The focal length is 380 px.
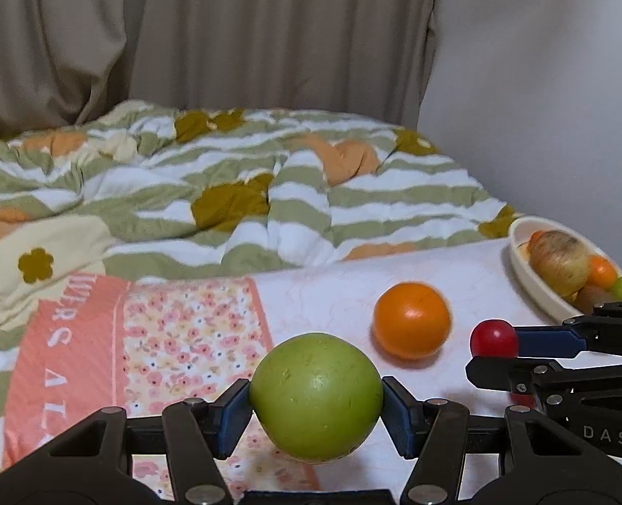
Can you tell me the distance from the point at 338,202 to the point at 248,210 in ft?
0.74

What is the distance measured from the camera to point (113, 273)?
1.800 ft

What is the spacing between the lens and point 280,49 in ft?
3.96

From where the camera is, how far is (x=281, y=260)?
1.889ft

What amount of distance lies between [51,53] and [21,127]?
0.857ft

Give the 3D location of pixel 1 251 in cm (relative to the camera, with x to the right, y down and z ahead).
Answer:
(-53.1, -2.3, 48.9)

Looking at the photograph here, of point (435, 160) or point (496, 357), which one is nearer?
point (496, 357)

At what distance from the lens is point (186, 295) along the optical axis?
0.29 meters

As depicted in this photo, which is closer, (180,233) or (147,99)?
(180,233)

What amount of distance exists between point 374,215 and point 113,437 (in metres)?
0.76

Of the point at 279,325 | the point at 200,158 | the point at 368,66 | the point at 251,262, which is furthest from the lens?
the point at 368,66

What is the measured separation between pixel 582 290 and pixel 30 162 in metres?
1.04

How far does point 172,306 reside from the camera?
0.28m

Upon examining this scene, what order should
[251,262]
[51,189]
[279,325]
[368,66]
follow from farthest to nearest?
[368,66] → [51,189] → [251,262] → [279,325]

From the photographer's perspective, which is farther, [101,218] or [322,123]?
[322,123]

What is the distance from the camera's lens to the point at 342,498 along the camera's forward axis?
57 millimetres

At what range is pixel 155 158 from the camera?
87.8 cm

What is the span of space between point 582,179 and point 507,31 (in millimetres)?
524

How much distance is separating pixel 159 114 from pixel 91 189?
1.362ft

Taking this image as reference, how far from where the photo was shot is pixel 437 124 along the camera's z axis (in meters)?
1.33

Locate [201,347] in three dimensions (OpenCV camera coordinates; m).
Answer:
(-0.077, 0.065, 0.253)

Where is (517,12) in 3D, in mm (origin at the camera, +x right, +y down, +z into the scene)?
(616, -765, 860)

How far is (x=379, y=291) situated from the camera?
323 mm
